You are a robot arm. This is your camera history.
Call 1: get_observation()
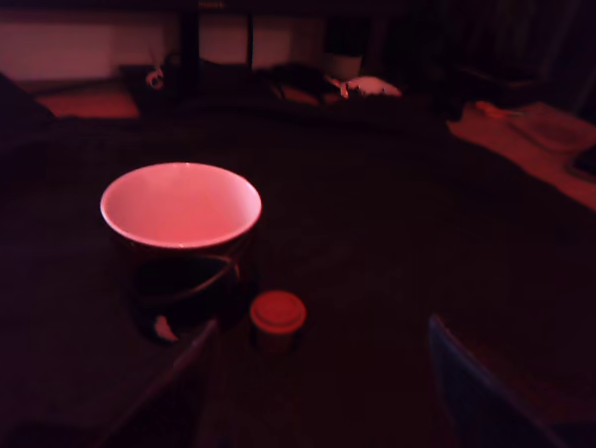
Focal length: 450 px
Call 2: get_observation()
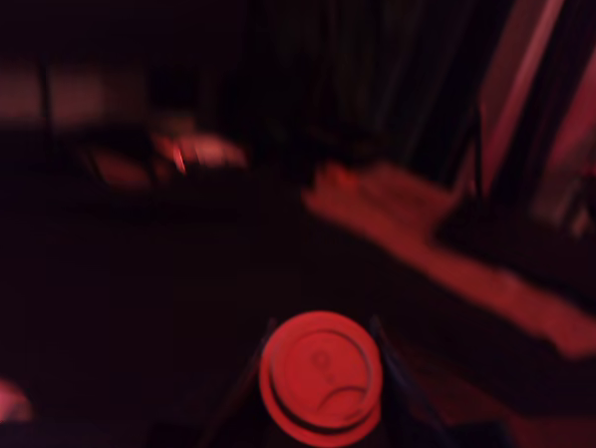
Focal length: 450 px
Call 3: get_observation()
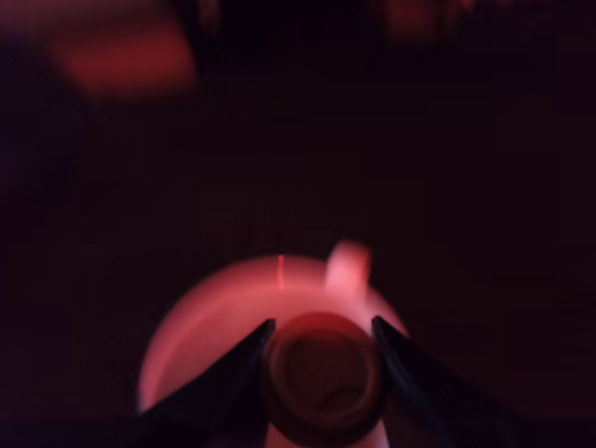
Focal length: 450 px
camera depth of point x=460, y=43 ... 36cm
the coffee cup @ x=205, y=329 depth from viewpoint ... 15cm
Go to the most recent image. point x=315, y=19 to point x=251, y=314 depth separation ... 25cm
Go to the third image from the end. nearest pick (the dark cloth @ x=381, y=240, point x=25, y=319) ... point x=25, y=319
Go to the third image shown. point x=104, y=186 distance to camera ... 29cm
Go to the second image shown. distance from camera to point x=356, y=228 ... 49cm
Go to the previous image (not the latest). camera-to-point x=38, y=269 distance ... 32cm
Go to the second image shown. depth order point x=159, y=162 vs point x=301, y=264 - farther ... point x=159, y=162
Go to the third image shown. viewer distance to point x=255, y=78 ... 34cm
